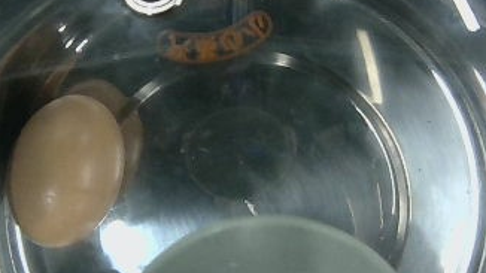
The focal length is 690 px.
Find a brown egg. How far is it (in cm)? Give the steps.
Location: (67, 161)
Endpoints: (54, 247), (78, 95)
Size in pixels = sqrt((78 - 54)^2 + (247 - 95)^2) = 154 px
Actual size: about 5.6 cm
Distance from the camera = focal length * actual size / size in pixels = 690 * 5.6 / 154 = 25.1 cm
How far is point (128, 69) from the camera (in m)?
0.26
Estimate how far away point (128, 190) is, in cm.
27.2
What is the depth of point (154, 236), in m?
0.28
